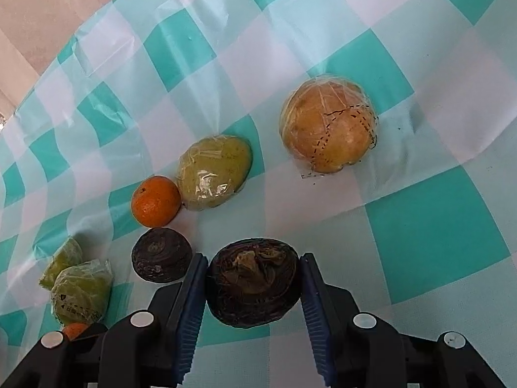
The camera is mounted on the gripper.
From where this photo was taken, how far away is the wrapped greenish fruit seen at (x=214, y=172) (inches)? The camera is separated from the wrapped greenish fruit seen at (x=214, y=172) by 8.2 inches.
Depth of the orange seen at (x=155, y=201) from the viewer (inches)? From the lens, the orange seen at (x=155, y=201) is about 8.6 inches away.
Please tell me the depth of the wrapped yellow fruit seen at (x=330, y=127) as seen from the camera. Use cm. From the lens, the wrapped yellow fruit seen at (x=330, y=127) is about 15.8 centimetres away.
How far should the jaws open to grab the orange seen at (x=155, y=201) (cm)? The true width of the orange seen at (x=155, y=201) is 4.2 centimetres.
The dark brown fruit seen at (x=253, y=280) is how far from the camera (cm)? The camera sees the dark brown fruit seen at (x=253, y=280) at a depth of 10.6 centimetres.
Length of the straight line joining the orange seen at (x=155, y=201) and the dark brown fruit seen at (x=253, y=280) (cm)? As the crow flies, the orange seen at (x=155, y=201) to the dark brown fruit seen at (x=253, y=280) is 13.6 centimetres.
